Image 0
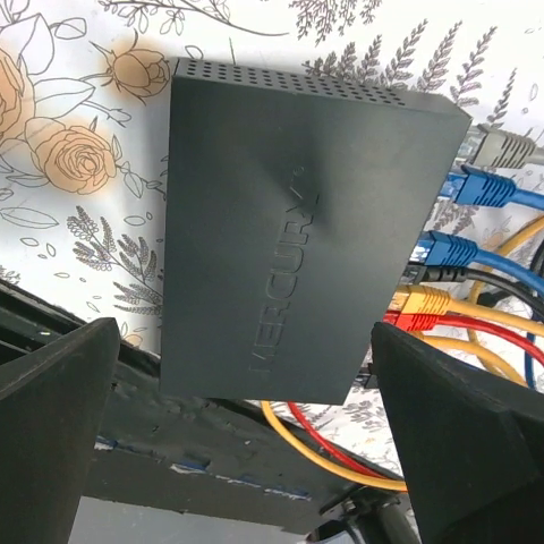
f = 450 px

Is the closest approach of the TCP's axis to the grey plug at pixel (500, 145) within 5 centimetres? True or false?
False.

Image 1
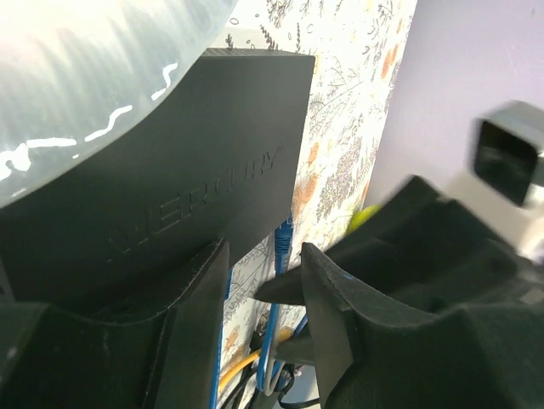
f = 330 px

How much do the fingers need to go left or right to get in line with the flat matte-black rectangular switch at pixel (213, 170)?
Left: 1.9 centimetres.

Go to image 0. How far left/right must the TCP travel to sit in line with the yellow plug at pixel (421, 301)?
Right: 8.2 centimetres.

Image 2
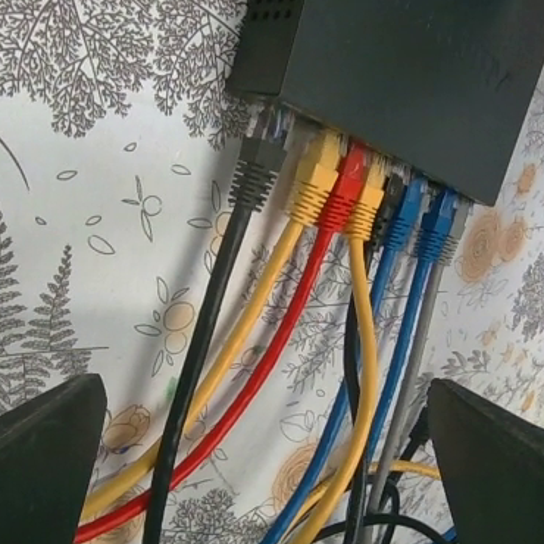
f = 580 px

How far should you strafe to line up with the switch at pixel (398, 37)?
Right: 4.5 centimetres.

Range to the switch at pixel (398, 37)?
19.6 centimetres.

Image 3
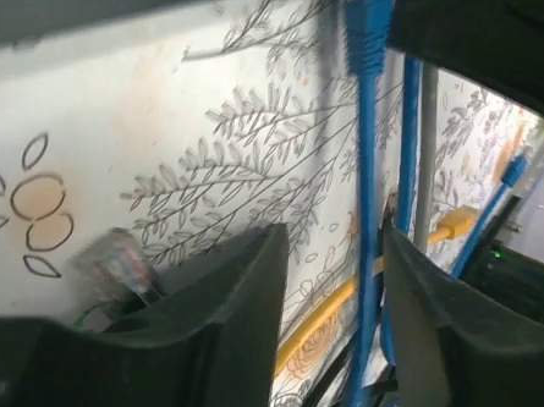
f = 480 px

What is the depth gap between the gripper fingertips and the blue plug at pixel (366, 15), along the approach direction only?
3.7 centimetres.

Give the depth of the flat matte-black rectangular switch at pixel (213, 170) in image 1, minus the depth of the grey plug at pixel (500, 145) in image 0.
-3.0 centimetres.

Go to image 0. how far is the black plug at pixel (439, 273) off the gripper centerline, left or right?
Right: 8.7 centimetres.

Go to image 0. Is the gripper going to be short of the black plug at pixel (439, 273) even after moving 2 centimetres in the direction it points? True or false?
True.

